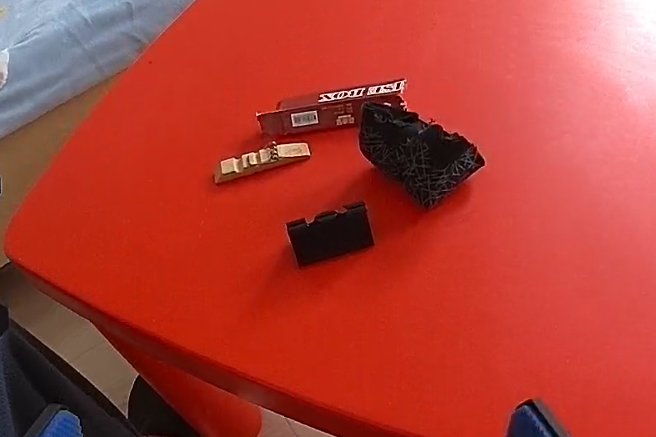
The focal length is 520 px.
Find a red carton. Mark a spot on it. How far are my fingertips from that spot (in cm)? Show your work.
Where the fingertips would meet: pixel (294, 406), depth ≈ 12.9 cm
Red carton: pixel (330, 109), depth ≈ 30.6 cm
Forward = object depth − fingertip depth = 30.6 − 12.9 = 17.7 cm
Right of the fingertips ≈ 2.3 cm
Down from the fingertips ≈ -13.2 cm
Total distance = √(forward² + right² + down²) = √(17.7² + 2.3² + (-13.2)²) = 22.2 cm
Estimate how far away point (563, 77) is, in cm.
29.7
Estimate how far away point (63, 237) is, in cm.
31.8
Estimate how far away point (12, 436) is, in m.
0.310
